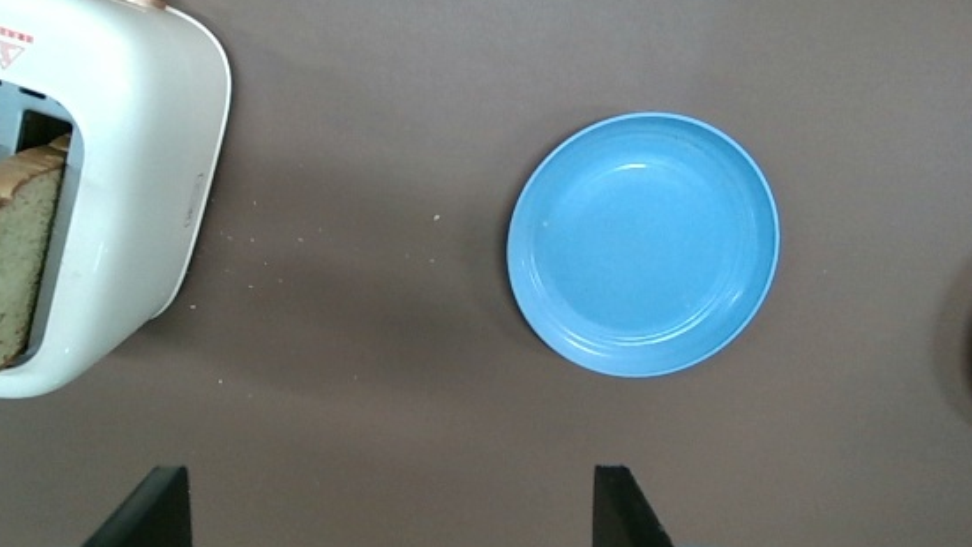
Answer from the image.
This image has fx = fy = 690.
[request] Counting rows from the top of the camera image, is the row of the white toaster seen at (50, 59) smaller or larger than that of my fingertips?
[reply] smaller
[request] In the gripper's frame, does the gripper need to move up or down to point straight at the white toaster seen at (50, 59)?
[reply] up
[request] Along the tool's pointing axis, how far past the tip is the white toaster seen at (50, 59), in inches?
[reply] 6.9 in
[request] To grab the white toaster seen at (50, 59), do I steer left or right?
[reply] left
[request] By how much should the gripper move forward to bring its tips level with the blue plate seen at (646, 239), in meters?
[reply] 0.356 m
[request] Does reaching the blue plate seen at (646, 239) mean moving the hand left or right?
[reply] right
